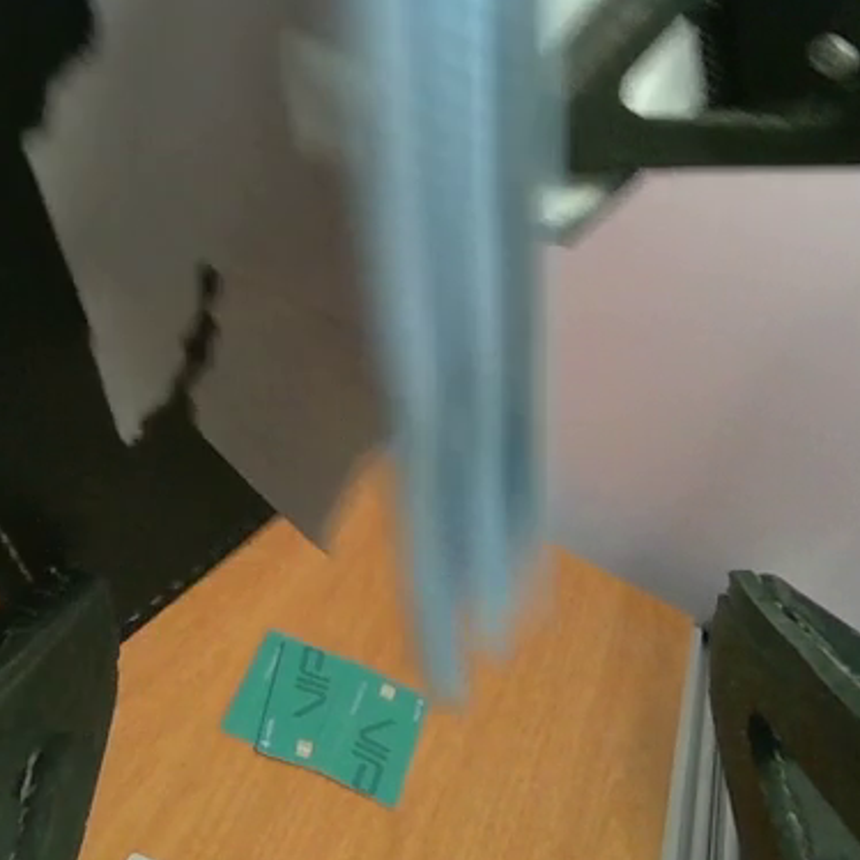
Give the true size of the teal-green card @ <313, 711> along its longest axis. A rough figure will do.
107 millimeters.

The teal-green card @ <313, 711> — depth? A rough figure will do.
526 millimeters.

